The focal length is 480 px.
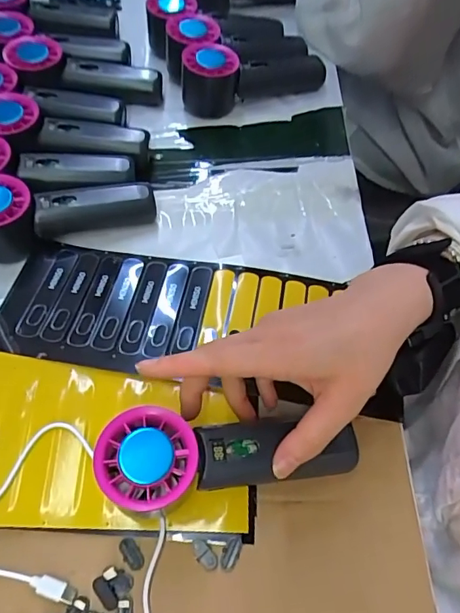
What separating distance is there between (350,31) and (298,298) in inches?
13.60

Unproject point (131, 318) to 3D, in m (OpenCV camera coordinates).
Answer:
(-0.077, 0.009, 0.375)

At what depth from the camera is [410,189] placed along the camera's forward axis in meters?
0.710

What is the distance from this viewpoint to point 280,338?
10.66 inches

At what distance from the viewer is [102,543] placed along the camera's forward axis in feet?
0.982

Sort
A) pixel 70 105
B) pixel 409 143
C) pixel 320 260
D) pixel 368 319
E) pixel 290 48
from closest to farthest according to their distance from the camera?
pixel 368 319, pixel 320 260, pixel 70 105, pixel 290 48, pixel 409 143

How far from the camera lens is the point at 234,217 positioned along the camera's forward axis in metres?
0.440

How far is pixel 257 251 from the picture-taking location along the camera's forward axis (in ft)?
1.369

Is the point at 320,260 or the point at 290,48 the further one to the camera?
the point at 290,48

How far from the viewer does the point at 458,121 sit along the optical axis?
630 mm

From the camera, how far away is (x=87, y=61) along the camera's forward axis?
51.0cm

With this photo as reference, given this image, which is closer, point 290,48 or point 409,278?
point 409,278

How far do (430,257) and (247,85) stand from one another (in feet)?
0.991

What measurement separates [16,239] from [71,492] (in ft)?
0.681

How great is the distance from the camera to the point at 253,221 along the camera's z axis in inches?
17.32

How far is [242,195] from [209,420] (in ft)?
0.707

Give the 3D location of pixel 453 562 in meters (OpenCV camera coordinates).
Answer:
(0.134, 0.154, 0.291)

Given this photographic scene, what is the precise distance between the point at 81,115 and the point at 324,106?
10.12 inches

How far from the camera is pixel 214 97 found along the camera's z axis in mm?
513

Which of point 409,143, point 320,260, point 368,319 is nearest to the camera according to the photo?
point 368,319

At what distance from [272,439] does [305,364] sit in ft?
0.192

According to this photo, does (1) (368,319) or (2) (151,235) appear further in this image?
(2) (151,235)

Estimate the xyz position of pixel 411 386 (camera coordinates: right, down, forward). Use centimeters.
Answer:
(12.1, 5.4, 32.2)
